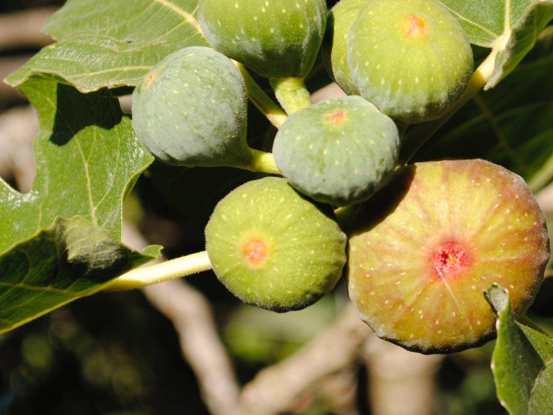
Input: What's the distance from my viewpoint to the fig cluster, in cm?
Output: 26.3 cm or so.
Input: Please work out how wide the fig cluster is. (Unit: cm)
Output: The fig cluster: about 9.9 cm.
